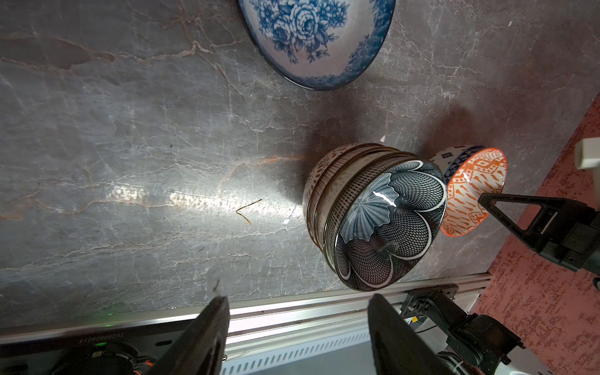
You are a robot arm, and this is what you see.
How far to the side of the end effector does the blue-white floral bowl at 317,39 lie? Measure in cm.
Lining my fingers up with the blue-white floral bowl at 317,39 takes a sideways move of 1.8 cm to the right.
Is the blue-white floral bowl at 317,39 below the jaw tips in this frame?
No.
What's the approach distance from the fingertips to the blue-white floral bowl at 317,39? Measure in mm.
The remaining forward travel before the fingers are even with the blue-white floral bowl at 317,39 is 155 mm.
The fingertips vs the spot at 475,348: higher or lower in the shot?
The fingertips are higher in the shot.
